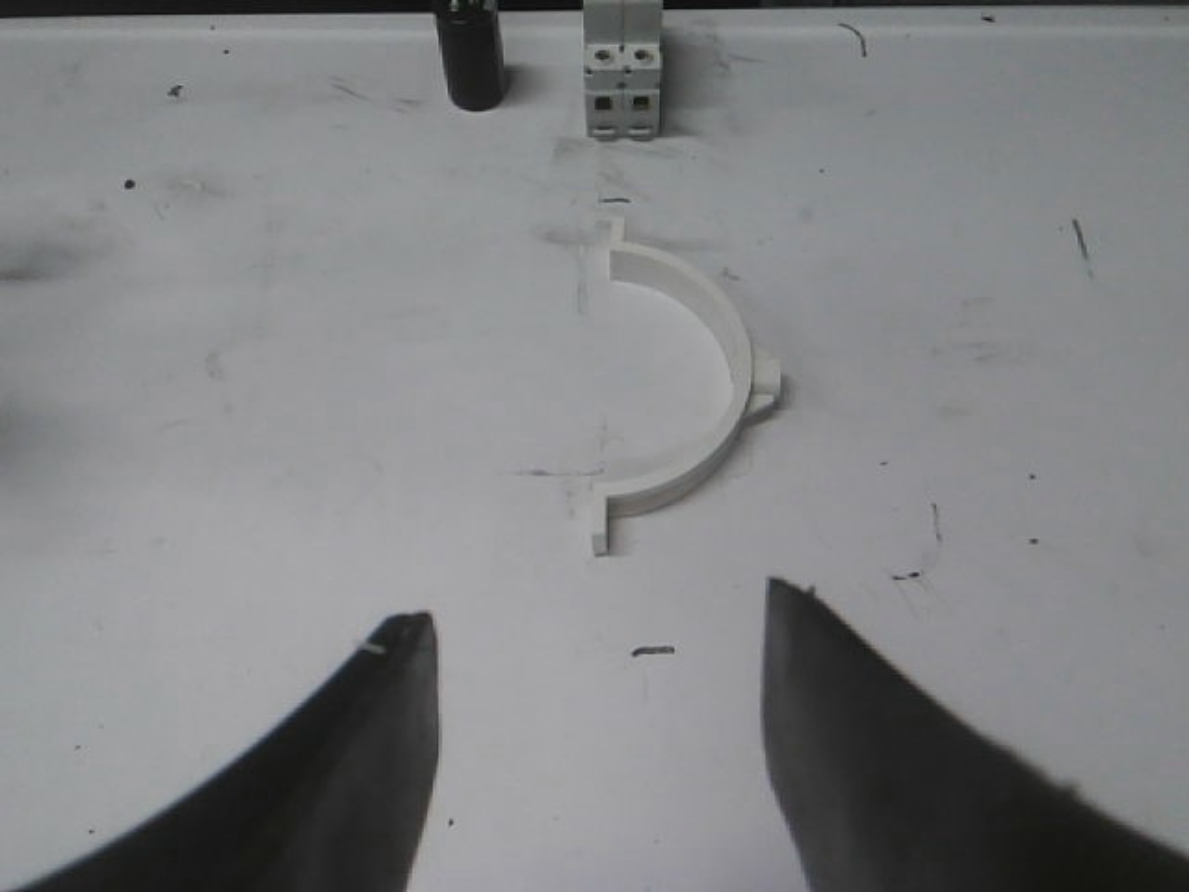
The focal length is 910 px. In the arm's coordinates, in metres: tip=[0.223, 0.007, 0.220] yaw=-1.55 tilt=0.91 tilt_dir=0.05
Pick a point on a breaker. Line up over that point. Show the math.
Breaker: at (623, 77)
Going straight down, the gripper lands at: (637, 868)
Offset right in the image ≈ 0.007 m
Offset up in the image ≈ 0.321 m
Image right, in the arm's axes = (cos(yaw), sin(yaw)) = (cos(-1.55), sin(-1.55)) = (0.021, -1.000)
Image up, in the arm's axes = (-sin(yaw), cos(yaw)) = (1.000, 0.021)
Move = offset right × image right + offset up × image up = 0.007 × (0.021, -1.000) + 0.321 × (1.000, 0.021) = (0.321, 0.000) m
Target = tip + move = (0.223, 0.007) + (0.321, 0.000) = (0.544, 0.007) m
Distance to move = √(0.321² + 0.000²) = 0.321 m
Lined up before moving (within 0.02 m)? 0.321 ≥ 0.02, so no
